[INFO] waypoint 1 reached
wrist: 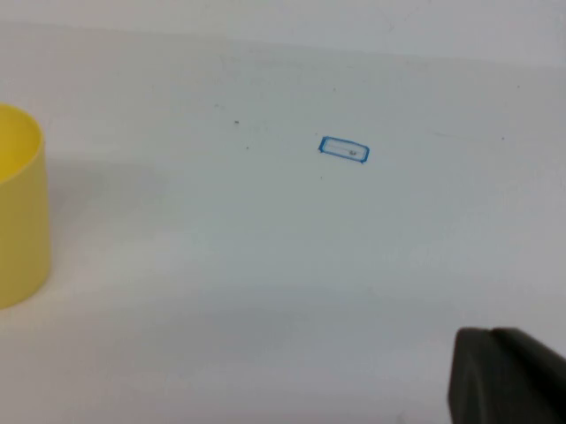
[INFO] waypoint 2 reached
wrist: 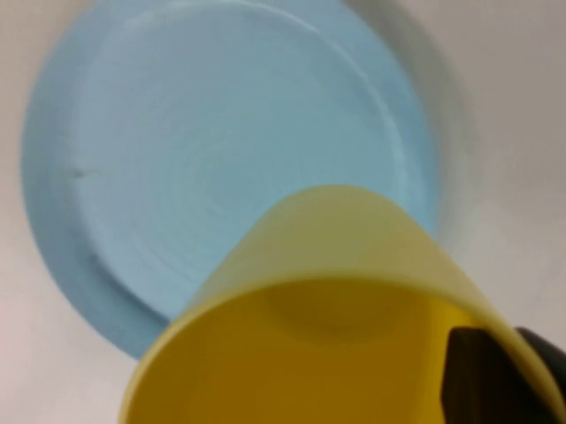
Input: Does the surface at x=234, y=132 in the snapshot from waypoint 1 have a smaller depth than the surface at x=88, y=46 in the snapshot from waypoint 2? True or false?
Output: false
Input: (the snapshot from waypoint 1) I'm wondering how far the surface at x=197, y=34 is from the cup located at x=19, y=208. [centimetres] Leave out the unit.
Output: 34
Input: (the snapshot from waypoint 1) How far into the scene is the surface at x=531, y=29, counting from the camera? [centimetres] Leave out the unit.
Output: 54
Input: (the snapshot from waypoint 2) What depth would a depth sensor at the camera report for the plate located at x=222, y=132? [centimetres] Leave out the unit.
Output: 27
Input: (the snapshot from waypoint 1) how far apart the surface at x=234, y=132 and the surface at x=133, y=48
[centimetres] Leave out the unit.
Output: 16
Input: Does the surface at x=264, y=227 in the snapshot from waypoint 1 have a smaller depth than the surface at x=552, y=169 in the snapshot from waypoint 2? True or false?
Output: false
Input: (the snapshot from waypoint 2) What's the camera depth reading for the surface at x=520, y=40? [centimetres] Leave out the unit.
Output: 26
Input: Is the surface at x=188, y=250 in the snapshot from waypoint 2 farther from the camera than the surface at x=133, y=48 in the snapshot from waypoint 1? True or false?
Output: false
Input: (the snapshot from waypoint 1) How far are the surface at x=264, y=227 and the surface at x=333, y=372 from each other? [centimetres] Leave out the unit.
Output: 11
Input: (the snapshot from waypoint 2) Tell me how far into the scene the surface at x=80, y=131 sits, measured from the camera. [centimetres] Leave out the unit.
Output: 27
